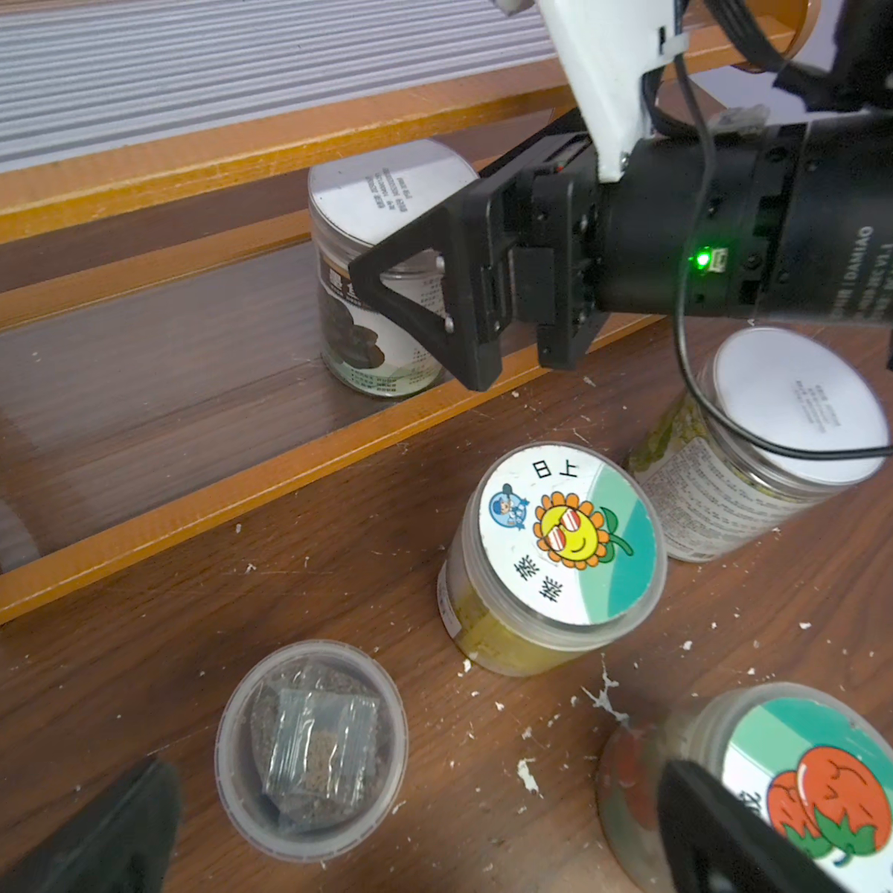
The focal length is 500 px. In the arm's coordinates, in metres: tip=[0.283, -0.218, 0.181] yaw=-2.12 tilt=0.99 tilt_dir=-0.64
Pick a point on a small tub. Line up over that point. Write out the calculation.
Small tub: pixel (555, 568)
Going straight down, the gripper lands at: (373, 777)
Offset right in the image: about 0.069 m
Offset up in the image: about 0.068 m
Image right, in the arm's axes = (cos(yaw), sin(yaw)) = (cos(-2.12), sin(-2.12)) = (-0.522, -0.853)
Image up, in the arm's axes = (-sin(yaw), cos(yaw)) = (0.853, -0.522)
Move = offset right * image right + offset up * image up = 0.069 * (-0.522, -0.853) + 0.068 * (0.853, -0.522) = (0.022, -0.094) m
Target = tip + move = (0.283, -0.218) + (0.022, -0.094) = (0.305, -0.312) m
Length of the move = sqrt(0.022^2 + (-0.094)^2) = 0.097 m
Lined up before the move (within 0.02 m)? 0.097 >= 0.02, so no
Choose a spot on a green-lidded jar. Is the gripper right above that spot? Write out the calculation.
Green-lidded jar: pixel (793, 751)
Going straight down, the gripper lands at: (373, 777)
Offset right in the image: about 0.148 m
Offset up in the image: about 0.006 m
Image right, in the arm's axes = (cos(yaw), sin(yaw)) = (cos(-2.12), sin(-2.12)) = (-0.522, -0.853)
Image up, in the arm's axes = (-sin(yaw), cos(yaw)) = (0.853, -0.522)
Move = offset right * image right + offset up * image up = 0.148 * (-0.522, -0.853) + 0.006 * (0.853, -0.522) = (-0.072, -0.129) m
Target = tip + move = (0.283, -0.218) + (-0.072, -0.129) = (0.211, -0.347) m
Length of the move = sqrt((-0.072)^2 + (-0.129)^2) = 0.148 m
Lined up (within 0.02 m)? 0.148 >= 0.02, so no
